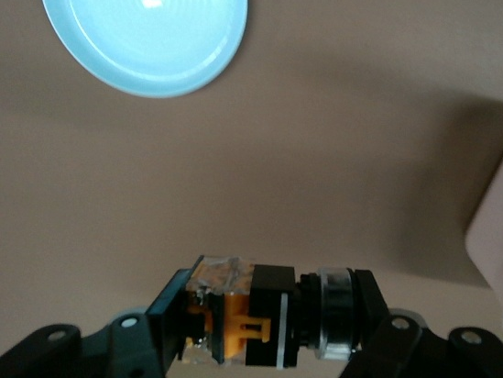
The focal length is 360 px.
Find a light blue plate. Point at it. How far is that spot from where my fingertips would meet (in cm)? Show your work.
Where the fingertips would meet: pixel (273, 296), depth ≈ 16.4 cm
Light blue plate: pixel (147, 11), depth ≈ 34.1 cm
Forward = object depth - fingertip depth = 34.1 - 16.4 = 17.7 cm
Right of the fingertips ≈ -13.3 cm
Down from the fingertips ≈ -20.7 cm
Total distance = sqrt(forward^2 + right^2 + down^2) = sqrt(17.7^2 + (-13.3)^2 + (-20.7)^2) = 30.3 cm
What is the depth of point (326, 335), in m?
0.129
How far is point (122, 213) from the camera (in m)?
0.425
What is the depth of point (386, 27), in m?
0.370
